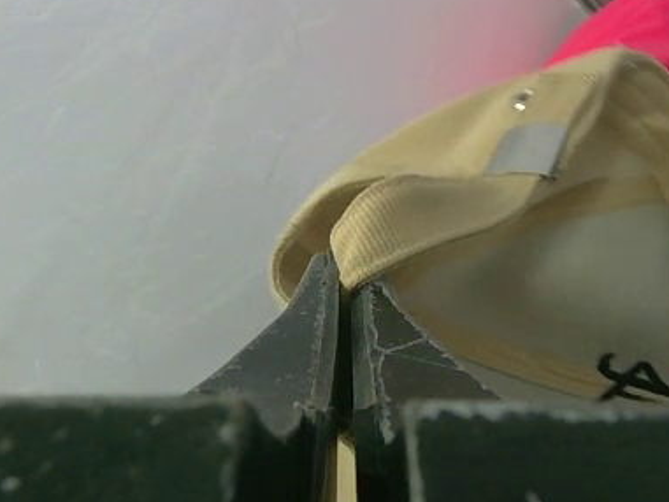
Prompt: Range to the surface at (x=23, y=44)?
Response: Looks like 47.9 centimeters.

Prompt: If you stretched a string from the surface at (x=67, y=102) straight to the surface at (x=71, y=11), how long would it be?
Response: I'd say 6.5 centimeters.

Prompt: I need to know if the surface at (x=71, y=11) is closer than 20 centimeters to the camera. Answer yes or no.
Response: no

